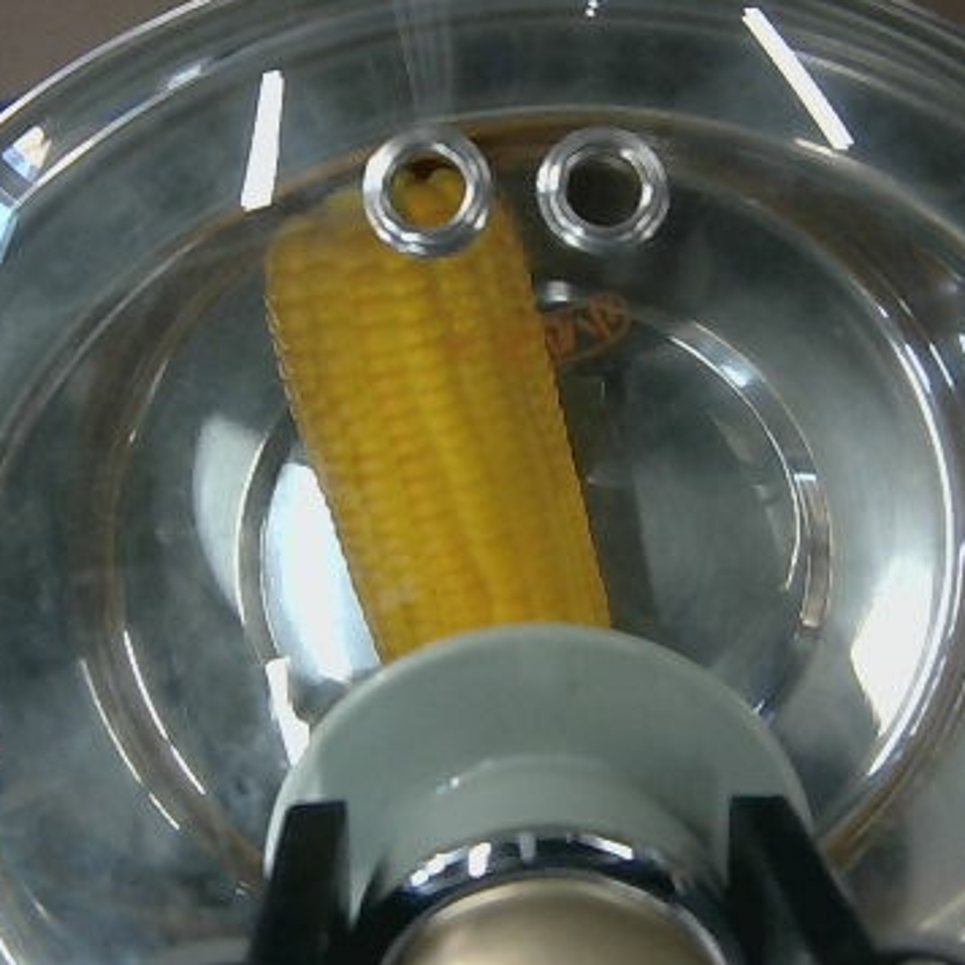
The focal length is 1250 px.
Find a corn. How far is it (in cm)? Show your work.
Location: (416, 364)
Edge pixels: (308, 448), (553, 389)
Size in the image = √((553 − 308)² + (448 − 389)²) = 252 px
True size ≈ 4.7 cm
Distance = focal length × true size ÷ size in the image = 1250 × 4.7 ÷ 252 = 23.3 cm
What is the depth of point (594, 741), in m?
0.15
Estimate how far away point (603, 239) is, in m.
0.22
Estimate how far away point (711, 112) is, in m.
0.18
